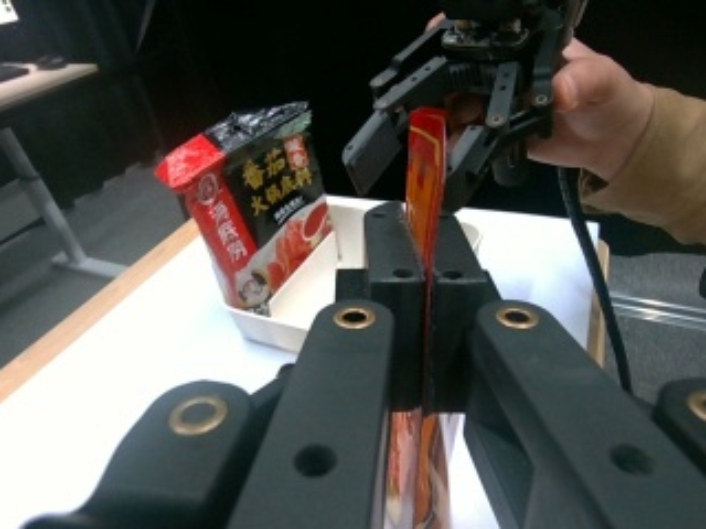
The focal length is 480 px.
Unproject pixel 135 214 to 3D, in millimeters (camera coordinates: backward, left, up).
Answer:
(-2266, 1006, 231)

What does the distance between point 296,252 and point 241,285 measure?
64mm

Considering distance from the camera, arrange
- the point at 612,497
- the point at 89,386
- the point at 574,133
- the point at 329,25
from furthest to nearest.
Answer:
the point at 329,25 → the point at 89,386 → the point at 574,133 → the point at 612,497

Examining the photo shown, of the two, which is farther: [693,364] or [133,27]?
[133,27]

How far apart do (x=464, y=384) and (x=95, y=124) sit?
2739 mm

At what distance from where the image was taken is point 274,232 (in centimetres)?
46.2

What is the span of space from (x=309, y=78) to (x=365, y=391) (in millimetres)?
1326

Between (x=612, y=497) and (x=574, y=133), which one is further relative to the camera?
(x=574, y=133)

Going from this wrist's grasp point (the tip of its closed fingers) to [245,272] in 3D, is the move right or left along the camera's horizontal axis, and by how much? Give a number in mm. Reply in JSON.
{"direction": "left", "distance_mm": 110}

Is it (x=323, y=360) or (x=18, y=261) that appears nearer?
(x=323, y=360)

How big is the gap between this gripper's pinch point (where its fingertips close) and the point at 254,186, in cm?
35.5

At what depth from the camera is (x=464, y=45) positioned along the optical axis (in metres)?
0.254

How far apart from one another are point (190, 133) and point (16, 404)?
4.135 ft

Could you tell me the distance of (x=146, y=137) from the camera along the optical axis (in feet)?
8.781

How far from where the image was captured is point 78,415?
446 mm

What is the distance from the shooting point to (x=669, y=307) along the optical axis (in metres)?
1.377

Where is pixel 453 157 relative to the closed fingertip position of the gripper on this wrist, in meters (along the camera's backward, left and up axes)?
(-0.108, -0.036, 0.044)

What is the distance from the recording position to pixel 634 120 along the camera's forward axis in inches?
11.31

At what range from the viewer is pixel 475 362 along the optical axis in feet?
0.265

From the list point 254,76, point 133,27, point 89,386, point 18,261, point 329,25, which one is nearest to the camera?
point 89,386

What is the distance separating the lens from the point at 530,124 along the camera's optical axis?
0.720ft

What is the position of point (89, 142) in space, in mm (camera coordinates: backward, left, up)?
(-2395, 1288, 600)

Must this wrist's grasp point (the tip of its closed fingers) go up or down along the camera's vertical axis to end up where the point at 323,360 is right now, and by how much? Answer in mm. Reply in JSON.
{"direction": "down", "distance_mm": 18}

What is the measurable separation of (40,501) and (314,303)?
0.918 feet

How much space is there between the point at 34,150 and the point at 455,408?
259.3 cm

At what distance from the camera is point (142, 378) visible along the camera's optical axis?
1.554 ft

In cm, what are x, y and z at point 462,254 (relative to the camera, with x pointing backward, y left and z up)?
(-9.3, -2.1, 0.2)
